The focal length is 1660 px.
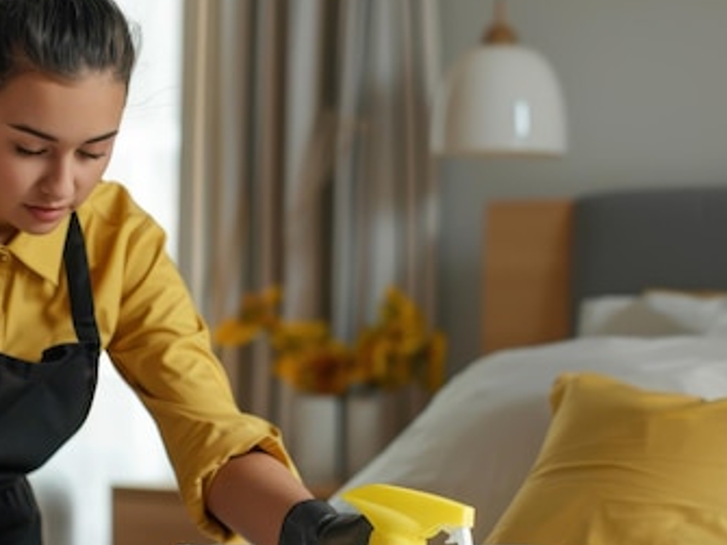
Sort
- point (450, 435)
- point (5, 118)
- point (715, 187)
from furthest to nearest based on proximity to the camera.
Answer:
1. point (715, 187)
2. point (450, 435)
3. point (5, 118)

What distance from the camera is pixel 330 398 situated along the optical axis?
336cm

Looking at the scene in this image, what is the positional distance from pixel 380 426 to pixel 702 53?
0.99 meters

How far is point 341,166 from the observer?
11.5ft

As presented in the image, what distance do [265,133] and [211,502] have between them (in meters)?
1.86

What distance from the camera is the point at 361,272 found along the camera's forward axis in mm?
3499

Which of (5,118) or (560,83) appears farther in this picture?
(560,83)

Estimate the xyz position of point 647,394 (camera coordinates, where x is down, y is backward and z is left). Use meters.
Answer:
(0.17, -2.28, -0.39)

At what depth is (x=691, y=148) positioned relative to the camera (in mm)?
3347

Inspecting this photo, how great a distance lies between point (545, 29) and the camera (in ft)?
11.4

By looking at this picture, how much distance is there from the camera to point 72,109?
1.65m

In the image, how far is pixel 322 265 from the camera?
3.59 m

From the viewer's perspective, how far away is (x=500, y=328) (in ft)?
11.1

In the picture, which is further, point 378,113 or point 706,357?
point 378,113

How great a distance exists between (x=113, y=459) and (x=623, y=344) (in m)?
1.40

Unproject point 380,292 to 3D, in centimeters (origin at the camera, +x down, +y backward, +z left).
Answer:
(4, -348, -4)

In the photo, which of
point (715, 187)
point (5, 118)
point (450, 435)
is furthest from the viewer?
point (715, 187)

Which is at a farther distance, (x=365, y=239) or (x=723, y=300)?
(x=365, y=239)

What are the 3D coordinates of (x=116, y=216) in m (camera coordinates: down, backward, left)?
(-0.07, -1.92, 0.29)

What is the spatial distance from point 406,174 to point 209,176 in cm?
47

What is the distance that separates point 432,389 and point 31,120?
6.22 feet

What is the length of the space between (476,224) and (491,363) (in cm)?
86

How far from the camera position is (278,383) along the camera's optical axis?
360cm
